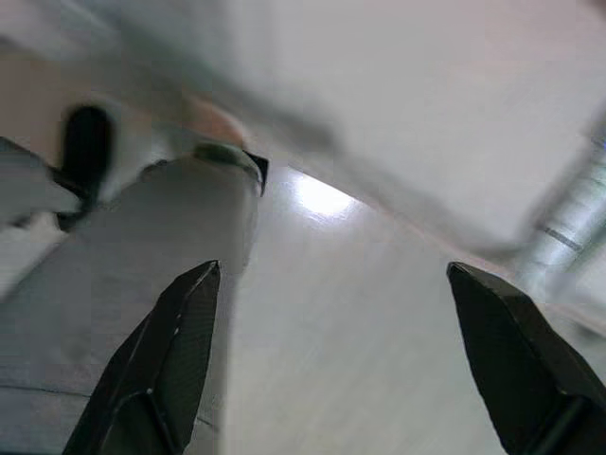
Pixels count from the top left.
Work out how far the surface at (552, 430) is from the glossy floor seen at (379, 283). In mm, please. 609 millimeters
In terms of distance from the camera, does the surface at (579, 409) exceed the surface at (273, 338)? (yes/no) No
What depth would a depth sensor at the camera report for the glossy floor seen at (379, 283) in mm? 668 millimeters
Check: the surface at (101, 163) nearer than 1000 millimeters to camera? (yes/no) Yes
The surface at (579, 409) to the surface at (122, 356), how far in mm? 79 millimeters
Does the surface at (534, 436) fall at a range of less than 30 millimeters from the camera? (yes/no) No
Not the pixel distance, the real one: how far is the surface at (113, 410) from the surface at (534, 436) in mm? 80 millimeters
